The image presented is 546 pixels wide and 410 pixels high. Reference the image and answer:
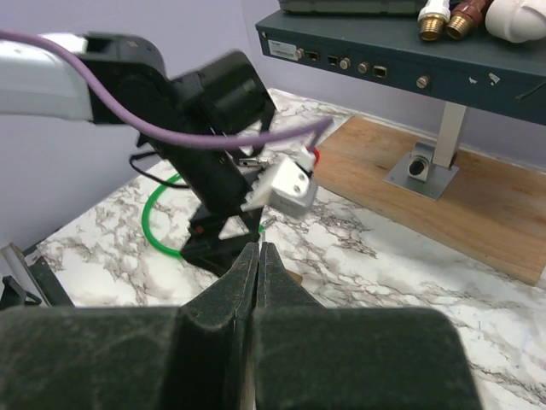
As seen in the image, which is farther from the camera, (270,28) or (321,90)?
(321,90)

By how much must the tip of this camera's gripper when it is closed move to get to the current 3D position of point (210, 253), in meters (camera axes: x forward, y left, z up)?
(0.209, 0.063, -0.030)

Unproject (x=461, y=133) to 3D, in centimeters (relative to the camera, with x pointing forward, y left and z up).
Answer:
(50.3, -28.2, 11.1)

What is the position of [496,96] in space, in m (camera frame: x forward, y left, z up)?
(0.288, -0.193, 0.096)

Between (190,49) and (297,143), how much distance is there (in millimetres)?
351

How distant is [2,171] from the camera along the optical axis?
0.63 m

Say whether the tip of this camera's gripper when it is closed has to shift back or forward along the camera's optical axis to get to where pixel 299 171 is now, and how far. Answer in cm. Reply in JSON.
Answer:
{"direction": "forward", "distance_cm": 18.5}

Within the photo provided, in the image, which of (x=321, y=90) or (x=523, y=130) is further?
(x=321, y=90)

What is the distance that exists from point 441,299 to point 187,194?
1.666 ft

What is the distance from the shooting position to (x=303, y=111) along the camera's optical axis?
2.800 ft

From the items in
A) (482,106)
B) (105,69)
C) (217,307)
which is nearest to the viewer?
(217,307)

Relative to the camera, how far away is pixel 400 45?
0.33 m

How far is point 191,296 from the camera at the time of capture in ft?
1.75

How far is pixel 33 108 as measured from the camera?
0.855ft

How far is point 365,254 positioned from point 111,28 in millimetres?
652

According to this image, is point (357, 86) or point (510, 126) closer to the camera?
point (510, 126)

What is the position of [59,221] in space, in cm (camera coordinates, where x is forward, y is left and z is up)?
(74.3, 48.3, -3.3)

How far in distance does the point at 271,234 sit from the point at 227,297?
1.693 feet

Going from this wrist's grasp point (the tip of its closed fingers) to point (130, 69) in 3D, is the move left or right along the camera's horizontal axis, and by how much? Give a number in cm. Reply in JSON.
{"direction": "left", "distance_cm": 10.4}

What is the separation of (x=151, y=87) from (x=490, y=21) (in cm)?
29.5

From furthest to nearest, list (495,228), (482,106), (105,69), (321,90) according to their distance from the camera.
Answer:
(321,90), (495,228), (482,106), (105,69)

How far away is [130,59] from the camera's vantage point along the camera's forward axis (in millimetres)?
252

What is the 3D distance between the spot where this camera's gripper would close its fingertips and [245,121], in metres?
0.19

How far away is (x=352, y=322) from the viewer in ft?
0.11

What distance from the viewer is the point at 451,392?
0.03m

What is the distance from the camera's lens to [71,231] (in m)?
0.69

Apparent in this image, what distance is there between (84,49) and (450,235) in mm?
522
